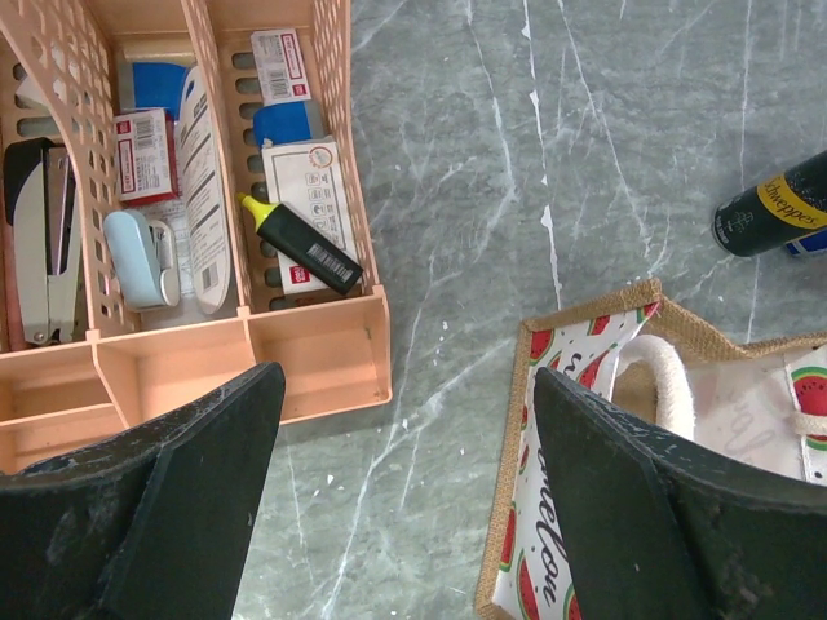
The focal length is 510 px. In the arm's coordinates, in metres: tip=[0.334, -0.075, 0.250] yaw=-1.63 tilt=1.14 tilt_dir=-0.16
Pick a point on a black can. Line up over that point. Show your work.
Black can: pixel (782, 209)
Where the gripper would land: (351, 419)
Offset right in the image: about 0.329 m
Offset up in the image: about 0.166 m
Image right, in the arm's axes = (cos(yaw), sin(yaw)) = (cos(-1.63), sin(-1.63)) = (-0.059, -0.998)
Image up, in the arm's axes = (-sin(yaw), cos(yaw)) = (0.998, -0.059)
Move = offset right * image right + offset up * image up = 0.329 * (-0.059, -0.998) + 0.166 * (0.998, -0.059) = (0.146, -0.338) m
New position = tip + move = (0.334, -0.075) + (0.146, -0.338) = (0.480, -0.413) m
Length of the move = sqrt(0.146^2 + (-0.338)^2) = 0.368 m
Lined up to begin with (within 0.02 m)? 0.368 >= 0.02, so no
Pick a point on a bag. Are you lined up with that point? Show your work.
Bag: pixel (753, 399)
Where the gripper would land: (351, 419)
Offset right in the image: about 0.234 m
Offset up in the image: about 0.010 m
Image right, in the arm's axes = (cos(yaw), sin(yaw)) = (cos(-1.63), sin(-1.63)) = (-0.059, -0.998)
Image up, in the arm's axes = (-sin(yaw), cos(yaw)) = (0.998, -0.059)
Move = offset right * image right + offset up * image up = 0.234 * (-0.059, -0.998) + 0.010 * (0.998, -0.059) = (-0.004, -0.234) m
New position = tip + move = (0.334, -0.075) + (-0.004, -0.234) = (0.330, -0.309) m
Length of the move = sqrt((-0.004)^2 + (-0.234)^2) = 0.234 m
Lined up (within 0.02 m)? 0.234 >= 0.02, so no
